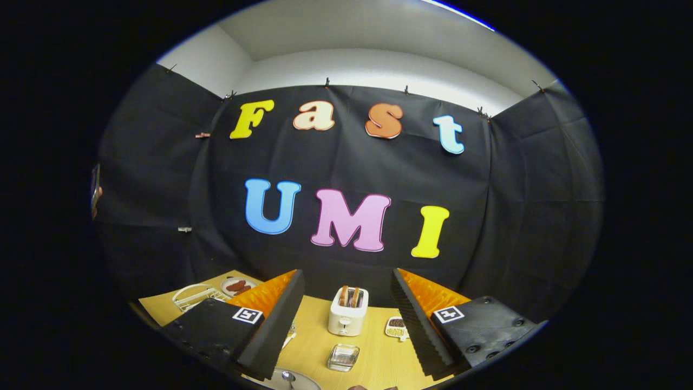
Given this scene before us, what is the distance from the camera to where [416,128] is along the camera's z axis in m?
0.823

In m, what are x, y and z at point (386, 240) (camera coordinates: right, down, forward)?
(0.162, 0.205, 0.793)

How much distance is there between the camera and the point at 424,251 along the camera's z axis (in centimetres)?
78.3

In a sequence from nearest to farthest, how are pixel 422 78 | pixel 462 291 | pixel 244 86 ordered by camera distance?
pixel 462 291
pixel 422 78
pixel 244 86

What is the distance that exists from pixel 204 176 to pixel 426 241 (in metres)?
1.396

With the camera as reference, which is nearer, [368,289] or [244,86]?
[368,289]

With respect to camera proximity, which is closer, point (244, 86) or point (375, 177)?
point (375, 177)

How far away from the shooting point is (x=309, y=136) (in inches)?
33.49

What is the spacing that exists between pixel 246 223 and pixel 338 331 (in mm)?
753

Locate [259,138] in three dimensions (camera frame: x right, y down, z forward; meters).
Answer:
(-0.530, -0.420, 0.869)

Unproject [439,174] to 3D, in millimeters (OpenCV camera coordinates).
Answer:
(441, -158, 803)

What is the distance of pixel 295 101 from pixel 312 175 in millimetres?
581

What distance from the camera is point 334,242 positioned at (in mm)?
802

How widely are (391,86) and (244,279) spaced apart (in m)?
1.523

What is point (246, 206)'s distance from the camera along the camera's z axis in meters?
0.840

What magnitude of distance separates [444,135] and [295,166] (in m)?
0.812

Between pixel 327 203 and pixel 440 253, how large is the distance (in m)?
0.628

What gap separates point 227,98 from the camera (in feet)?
3.038

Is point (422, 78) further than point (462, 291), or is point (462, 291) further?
point (422, 78)

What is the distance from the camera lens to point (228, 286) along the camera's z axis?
59.9 centimetres

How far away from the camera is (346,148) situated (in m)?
0.832

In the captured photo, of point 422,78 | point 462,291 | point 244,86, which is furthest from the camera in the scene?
point 244,86

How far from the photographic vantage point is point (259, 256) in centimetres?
82.1
